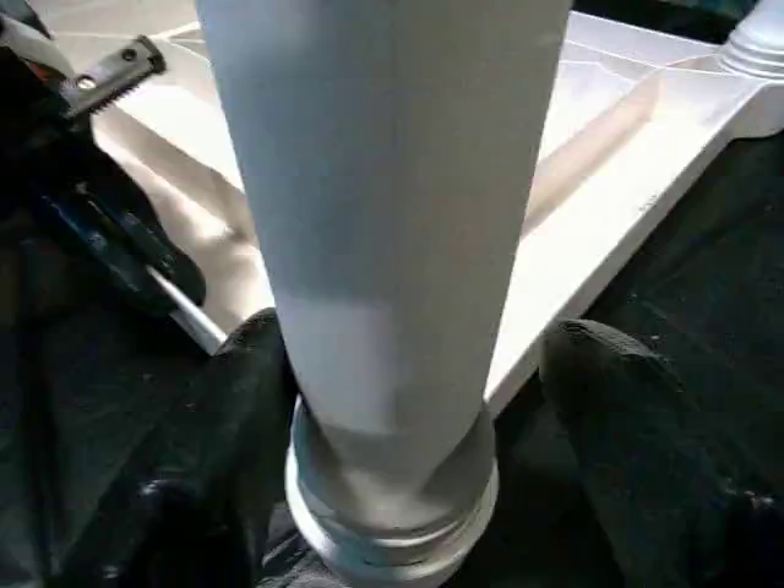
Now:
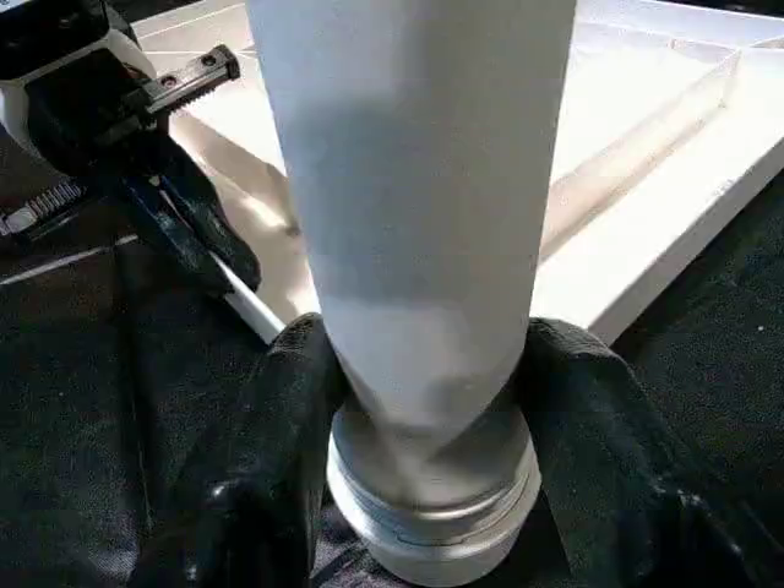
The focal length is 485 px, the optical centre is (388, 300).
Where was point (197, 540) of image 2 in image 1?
on the gripper
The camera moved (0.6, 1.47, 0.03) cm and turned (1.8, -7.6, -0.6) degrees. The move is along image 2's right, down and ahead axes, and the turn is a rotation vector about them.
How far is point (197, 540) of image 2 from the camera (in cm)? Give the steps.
Same point in image 1: it moves with the camera, so can't triangulate
Depth ≈ 5.9 cm
